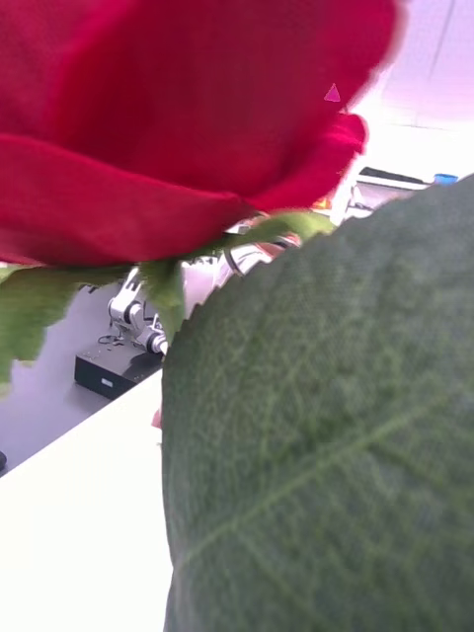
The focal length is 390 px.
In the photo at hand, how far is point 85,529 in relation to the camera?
54.1 centimetres

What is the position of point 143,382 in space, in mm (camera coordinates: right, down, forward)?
(-235, 171, 999)

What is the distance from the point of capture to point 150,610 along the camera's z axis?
451mm

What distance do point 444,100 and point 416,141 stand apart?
1.02 metres

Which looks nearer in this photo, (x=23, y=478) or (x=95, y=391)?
(x=23, y=478)

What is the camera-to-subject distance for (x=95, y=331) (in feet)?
10.96

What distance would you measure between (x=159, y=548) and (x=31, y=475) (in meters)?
0.25

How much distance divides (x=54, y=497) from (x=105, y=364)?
184.1 cm

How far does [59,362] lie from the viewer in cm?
266.0

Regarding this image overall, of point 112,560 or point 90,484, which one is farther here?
point 90,484

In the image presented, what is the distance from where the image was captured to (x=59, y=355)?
2.77 metres

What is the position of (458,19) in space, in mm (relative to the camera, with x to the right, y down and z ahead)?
(1578, -2098, 2705)

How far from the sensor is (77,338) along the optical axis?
123.09 inches

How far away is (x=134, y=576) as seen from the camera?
489mm

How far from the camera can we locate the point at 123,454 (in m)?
0.71

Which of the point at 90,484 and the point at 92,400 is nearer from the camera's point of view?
the point at 90,484

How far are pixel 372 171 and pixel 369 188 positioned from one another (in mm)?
222
